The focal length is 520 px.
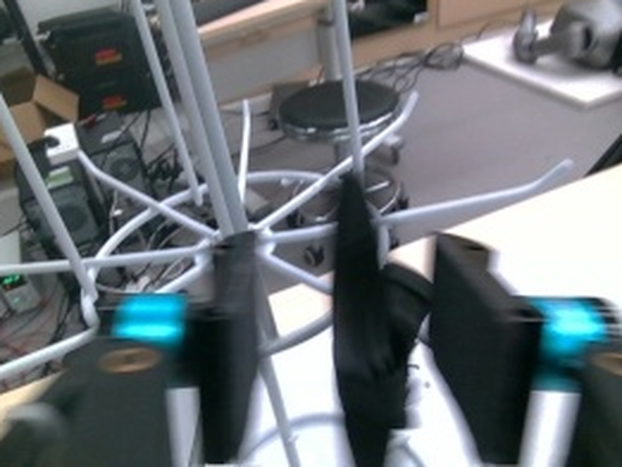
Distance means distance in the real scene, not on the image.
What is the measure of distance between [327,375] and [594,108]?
7.322ft

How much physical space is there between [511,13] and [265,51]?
1.87m

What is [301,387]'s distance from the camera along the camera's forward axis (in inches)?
14.64

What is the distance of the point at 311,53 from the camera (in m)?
1.95

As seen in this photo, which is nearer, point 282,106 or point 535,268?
point 535,268

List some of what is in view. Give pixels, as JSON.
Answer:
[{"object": "black strap", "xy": [363, 349]}]

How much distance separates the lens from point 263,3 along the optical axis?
55.73 inches

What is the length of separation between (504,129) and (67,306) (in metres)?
1.75

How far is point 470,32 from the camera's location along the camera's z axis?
2.98 m

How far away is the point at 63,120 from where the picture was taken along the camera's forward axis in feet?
7.14

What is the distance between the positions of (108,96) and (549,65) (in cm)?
212.3

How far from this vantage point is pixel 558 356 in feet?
0.24

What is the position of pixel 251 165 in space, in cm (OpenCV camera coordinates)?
(-23.8, -26.8, 206.0)

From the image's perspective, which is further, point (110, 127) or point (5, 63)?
point (5, 63)

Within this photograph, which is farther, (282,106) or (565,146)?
(565,146)

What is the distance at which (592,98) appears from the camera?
217.1 centimetres

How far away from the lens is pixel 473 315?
0.09 metres

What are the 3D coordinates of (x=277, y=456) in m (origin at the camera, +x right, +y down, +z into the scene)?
(-0.022, 0.144, 0.329)
